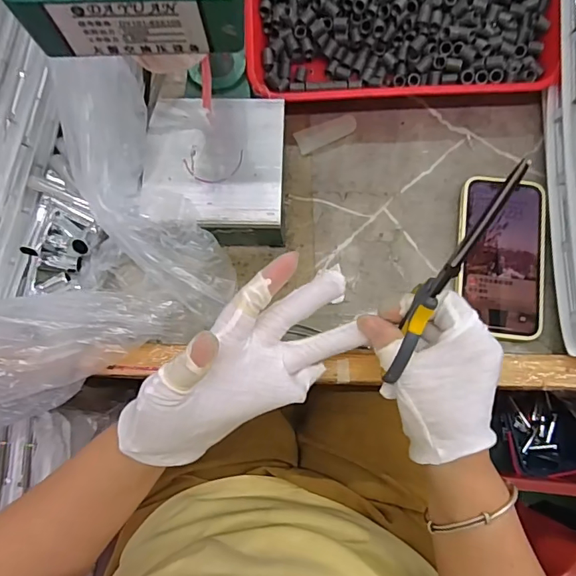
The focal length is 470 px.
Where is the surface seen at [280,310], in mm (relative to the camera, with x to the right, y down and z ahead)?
(-4, 17, 314)

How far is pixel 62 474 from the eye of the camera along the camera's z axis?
12.55 inches

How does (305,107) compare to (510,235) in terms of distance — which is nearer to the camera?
(510,235)

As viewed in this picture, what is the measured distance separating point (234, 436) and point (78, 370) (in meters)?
0.172

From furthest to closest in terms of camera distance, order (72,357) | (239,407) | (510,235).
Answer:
(510,235)
(72,357)
(239,407)

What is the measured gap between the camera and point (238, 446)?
48.0 cm

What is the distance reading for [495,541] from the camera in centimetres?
28.7

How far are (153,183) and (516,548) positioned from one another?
39.3 cm

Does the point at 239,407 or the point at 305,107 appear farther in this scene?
the point at 305,107

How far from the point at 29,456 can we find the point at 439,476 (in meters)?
0.459

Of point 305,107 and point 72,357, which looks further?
point 305,107

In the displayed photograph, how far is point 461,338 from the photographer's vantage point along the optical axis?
0.294 m

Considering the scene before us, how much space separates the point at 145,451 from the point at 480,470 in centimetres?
21.8

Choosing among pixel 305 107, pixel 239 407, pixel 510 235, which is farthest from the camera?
pixel 305 107

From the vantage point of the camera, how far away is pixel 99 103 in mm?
363

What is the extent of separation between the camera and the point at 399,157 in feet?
1.548

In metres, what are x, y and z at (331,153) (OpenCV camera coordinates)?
(0.043, -0.129, 0.475)

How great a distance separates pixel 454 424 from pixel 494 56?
348 millimetres

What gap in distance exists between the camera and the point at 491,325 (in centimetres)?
41.2

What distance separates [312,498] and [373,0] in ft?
1.530

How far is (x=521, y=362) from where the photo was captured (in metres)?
0.394

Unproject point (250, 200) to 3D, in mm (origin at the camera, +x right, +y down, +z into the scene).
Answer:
(-31, -71, 405)

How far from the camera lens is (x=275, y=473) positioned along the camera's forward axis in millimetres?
459
